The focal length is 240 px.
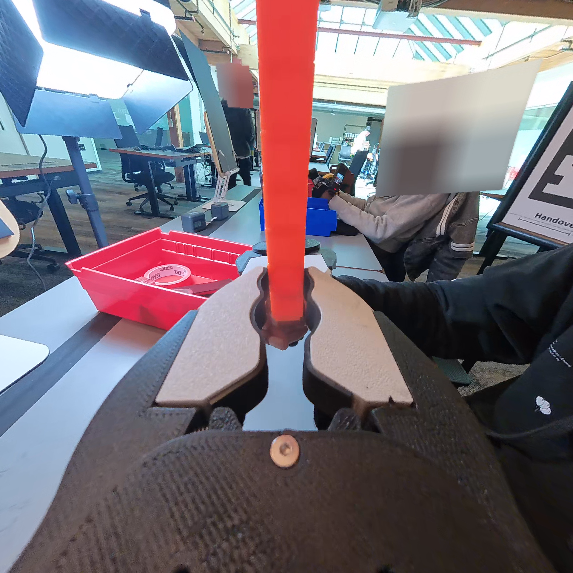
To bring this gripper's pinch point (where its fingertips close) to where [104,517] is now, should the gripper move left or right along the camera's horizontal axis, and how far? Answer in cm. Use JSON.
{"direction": "left", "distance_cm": 3.1}

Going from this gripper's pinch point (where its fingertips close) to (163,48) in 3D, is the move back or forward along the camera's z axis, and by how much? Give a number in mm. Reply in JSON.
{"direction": "forward", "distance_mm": 212}

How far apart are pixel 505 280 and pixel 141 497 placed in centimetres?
44.0

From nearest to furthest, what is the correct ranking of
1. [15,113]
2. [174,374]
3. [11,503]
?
1. [174,374]
2. [11,503]
3. [15,113]

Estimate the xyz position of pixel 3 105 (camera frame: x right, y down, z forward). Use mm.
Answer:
(-4201, -2679, 3564)

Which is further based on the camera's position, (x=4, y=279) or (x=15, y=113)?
(x=4, y=279)

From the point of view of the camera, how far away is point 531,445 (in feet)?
0.853

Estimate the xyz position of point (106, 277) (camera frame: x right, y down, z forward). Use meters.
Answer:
(-0.281, -0.013, 0.376)

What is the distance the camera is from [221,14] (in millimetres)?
4936

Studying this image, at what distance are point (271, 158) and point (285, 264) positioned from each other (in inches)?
1.83

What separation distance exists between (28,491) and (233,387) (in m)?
0.328

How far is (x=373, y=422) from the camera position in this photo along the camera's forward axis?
6.1 cm

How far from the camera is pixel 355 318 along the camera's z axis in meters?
0.090

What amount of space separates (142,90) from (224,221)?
1.693ft

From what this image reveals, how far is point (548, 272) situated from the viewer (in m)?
0.299

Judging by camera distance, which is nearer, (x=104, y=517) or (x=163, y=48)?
(x=104, y=517)

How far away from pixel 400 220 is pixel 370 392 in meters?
1.030

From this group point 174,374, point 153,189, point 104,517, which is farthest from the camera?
point 153,189

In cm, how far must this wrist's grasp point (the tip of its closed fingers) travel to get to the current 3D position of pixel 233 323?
6.4

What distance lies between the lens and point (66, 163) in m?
1.645

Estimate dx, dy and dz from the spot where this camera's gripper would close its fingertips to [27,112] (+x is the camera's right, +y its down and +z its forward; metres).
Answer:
(-0.405, -0.263, 0.231)

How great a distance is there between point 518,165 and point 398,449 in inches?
234.36

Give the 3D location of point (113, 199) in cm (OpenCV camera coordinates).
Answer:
(-266.4, -134.2, 370.9)

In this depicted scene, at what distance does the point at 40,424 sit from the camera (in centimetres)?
27.9

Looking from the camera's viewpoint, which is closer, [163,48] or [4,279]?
[163,48]

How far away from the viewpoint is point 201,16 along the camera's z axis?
467.3cm

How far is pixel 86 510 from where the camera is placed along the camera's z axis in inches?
1.74
